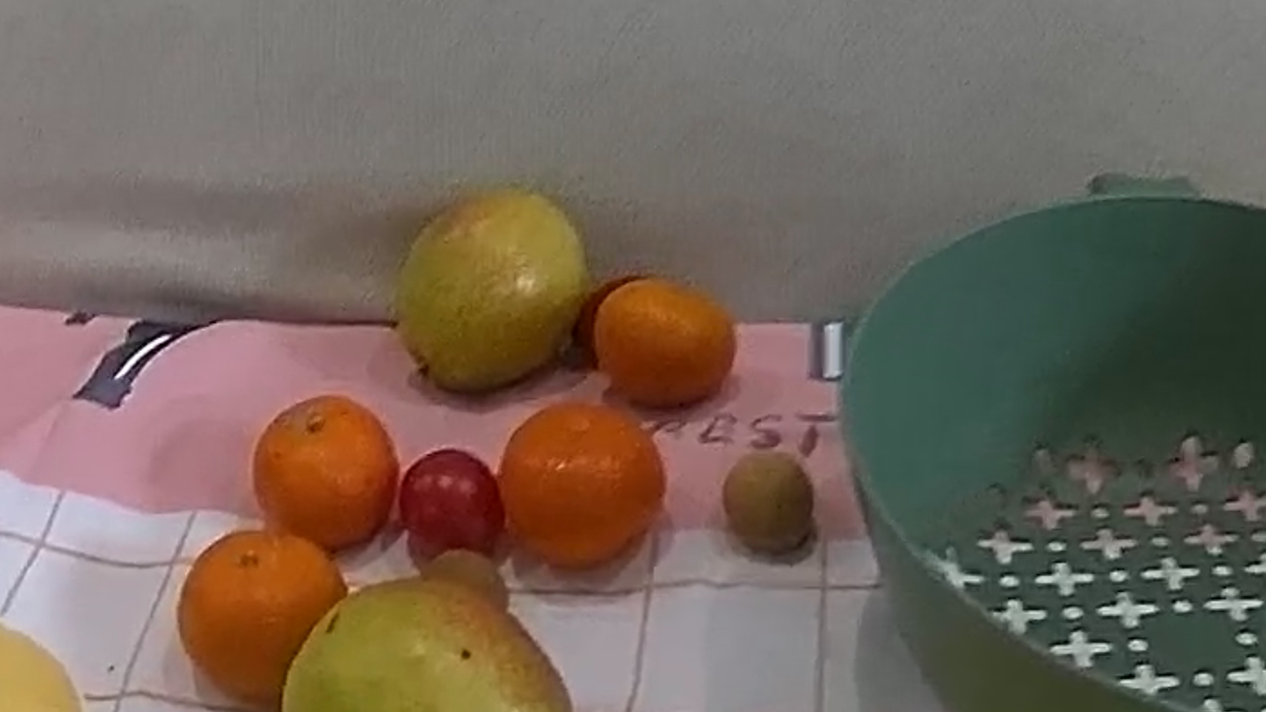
Checking: how far is the green colander from my camera right now?
38.7 centimeters

How wide is the yellowish fruit located at <491, 289> from the gripper's point of view?
6.1 centimeters

Which one is deeper in the image, the yellowish fruit located at <491, 289> or the green pear located at <420, 691>?
the yellowish fruit

